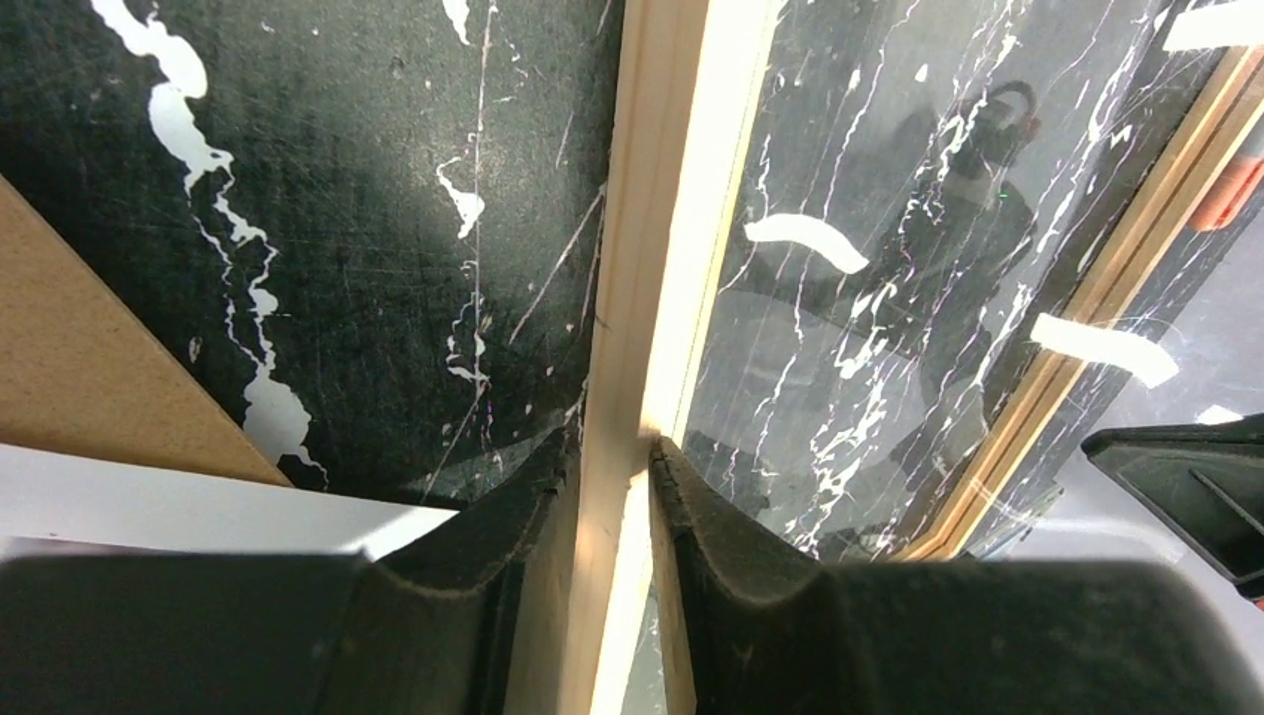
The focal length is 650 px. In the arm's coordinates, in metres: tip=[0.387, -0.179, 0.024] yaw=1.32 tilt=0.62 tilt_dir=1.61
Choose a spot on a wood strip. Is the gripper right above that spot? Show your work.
Wood strip: pixel (1225, 107)
Where the gripper would land: (609, 440)
Offset right in the picture ~ 0.351 m
Offset up in the picture ~ 0.006 m
Picture right, in the arm's axes = (cos(yaw), sin(yaw)) = (cos(1.32), sin(1.32)) = (0.248, 0.969)
Picture up, in the arm's axes = (-sin(yaw), cos(yaw)) = (-0.969, 0.248)
Move = offset right * picture right + offset up * picture up = 0.351 * (0.248, 0.969) + 0.006 * (-0.969, 0.248) = (0.081, 0.342) m
Goal = tip + move = (0.387, -0.179) + (0.081, 0.342) = (0.468, 0.163) m
Length of the move = sqrt(0.081**2 + 0.342**2) = 0.351 m
Lined up (within 0.02 m)? 0.351 >= 0.02, so no
